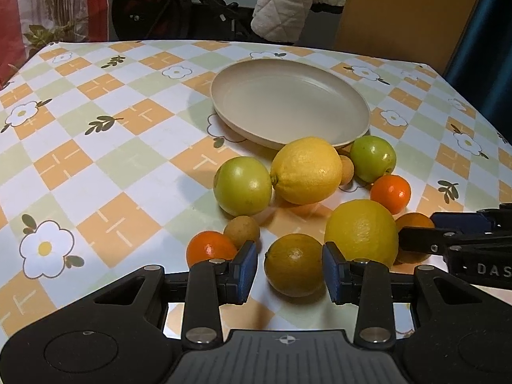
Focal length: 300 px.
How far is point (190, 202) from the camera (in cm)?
24.5
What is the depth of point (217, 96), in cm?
32.9
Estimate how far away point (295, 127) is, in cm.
34.1
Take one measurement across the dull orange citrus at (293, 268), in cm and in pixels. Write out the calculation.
Actual size ~ 4.4 cm
Edges: (291, 233), (295, 297)
Apparent size = sqrt((295 - 291)**2 + (297 - 233)**2) = 64 px
